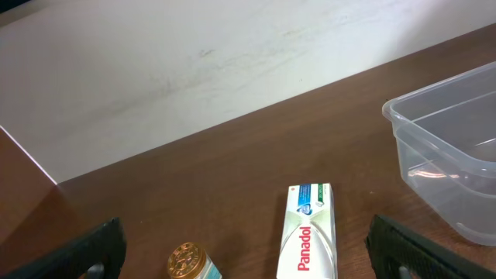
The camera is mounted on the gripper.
Looking at this shot, is the container at [442, 116] on the left side of the fingertips? Return a boolean.
Answer: false
Which horizontal direction in the frame leads the box at [307, 253] to the container at [442, 116]?
Answer: right
Using the box at [307, 253] as the anchor, which vertical direction in the image is the container at [442, 116]? Answer up or down.
Answer: up
